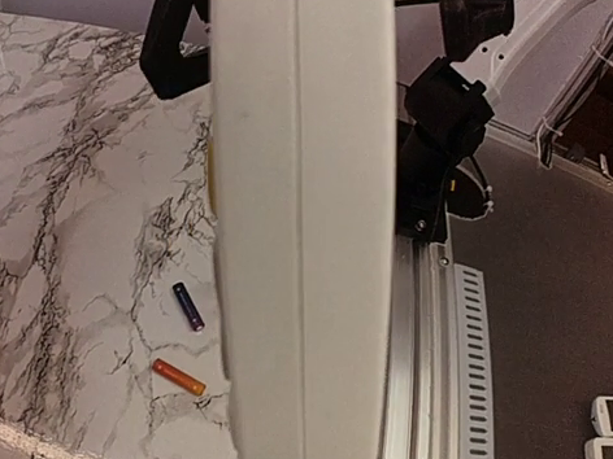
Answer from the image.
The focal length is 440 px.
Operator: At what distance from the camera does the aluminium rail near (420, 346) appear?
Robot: 38 centimeters
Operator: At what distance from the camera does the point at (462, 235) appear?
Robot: 49 centimeters
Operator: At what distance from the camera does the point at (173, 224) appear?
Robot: 40 centimeters
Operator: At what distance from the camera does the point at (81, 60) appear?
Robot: 52 centimeters
